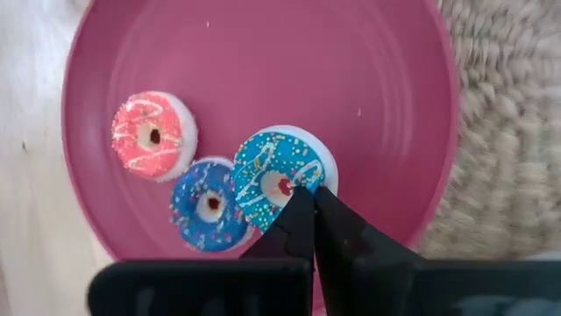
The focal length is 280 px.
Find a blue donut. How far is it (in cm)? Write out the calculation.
Position in the image: (207, 216)
Edge pixels: (193, 164), (218, 251)
Size in pixels = sqrt((218 - 193)^2 + (251 - 164)^2) = 91 px
Physical size: about 4.7 cm
Depth = focal length * physical size / size in pixels = 280 * 4.7 / 91 = 14.5 cm
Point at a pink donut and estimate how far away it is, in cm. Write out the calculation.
Position in the image: (154, 127)
Edge pixels: (154, 91), (154, 179)
Size in pixels = 179 - 91 = 88 px
Physical size: about 4.8 cm
Depth = focal length * physical size / size in pixels = 280 * 4.8 / 88 = 15.3 cm
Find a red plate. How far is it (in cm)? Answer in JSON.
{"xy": [334, 67], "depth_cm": 14.2}
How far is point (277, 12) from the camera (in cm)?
14.6
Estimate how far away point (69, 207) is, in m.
0.208
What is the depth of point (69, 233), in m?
0.209
